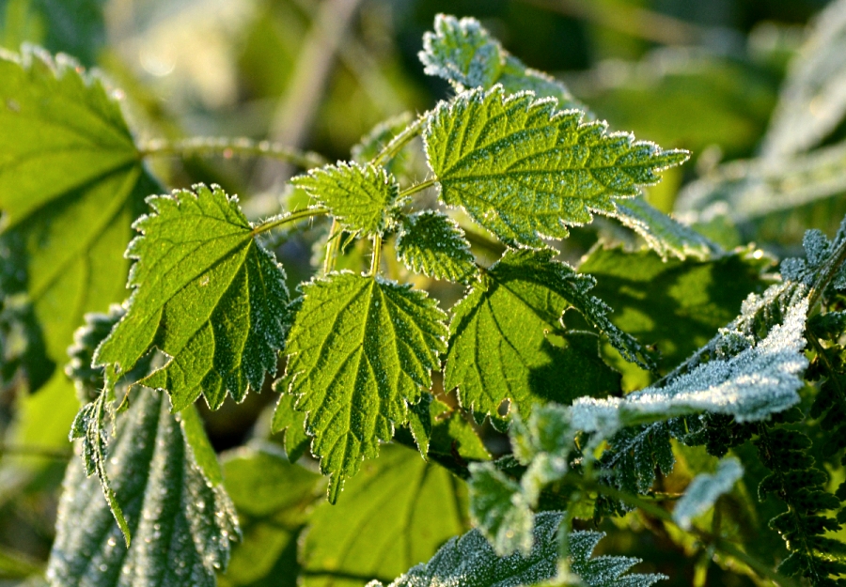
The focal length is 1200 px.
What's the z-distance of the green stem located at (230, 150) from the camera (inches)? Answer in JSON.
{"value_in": 9.0}
